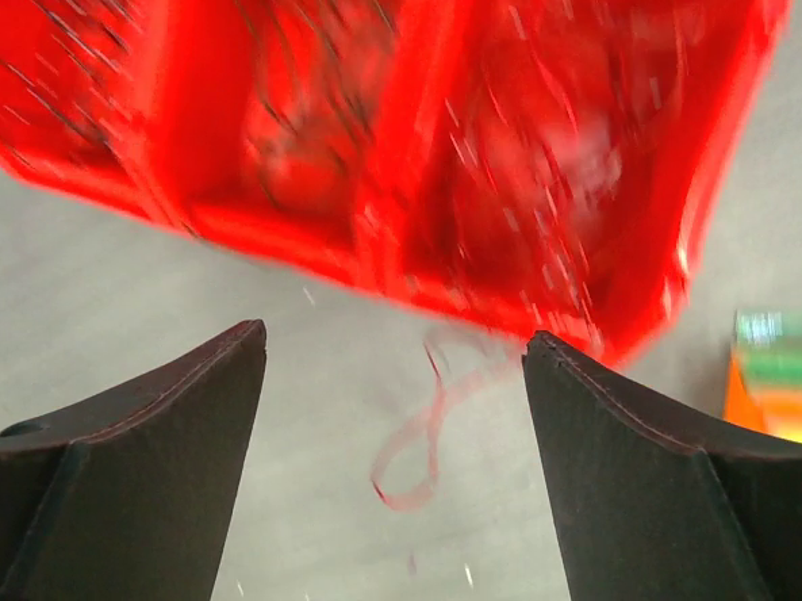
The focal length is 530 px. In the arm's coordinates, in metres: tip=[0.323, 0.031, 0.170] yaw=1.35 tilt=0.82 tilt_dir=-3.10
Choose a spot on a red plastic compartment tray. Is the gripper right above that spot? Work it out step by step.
Red plastic compartment tray: at (158, 79)
Going straight down, the gripper lands at: (455, 295)
Error right in the image: about -0.128 m
Error up in the image: about 0.097 m
Image right, in the arm's axes = (cos(yaw), sin(yaw)) = (cos(1.35), sin(1.35)) = (0.219, 0.976)
Image up, in the arm's axes = (-sin(yaw), cos(yaw)) = (-0.976, 0.219)
Move = error right * image right + error up * image up = -0.128 * (0.219, 0.976) + 0.097 * (-0.976, 0.219) = (-0.123, -0.104) m
Goal = tip + move = (0.323, 0.031) + (-0.123, -0.104) = (0.200, -0.073) m
Length of the move = sqrt((-0.123)^2 + (-0.104)^2) = 0.161 m
Lined up (within 0.02 m)? 0.161 >= 0.02, so no
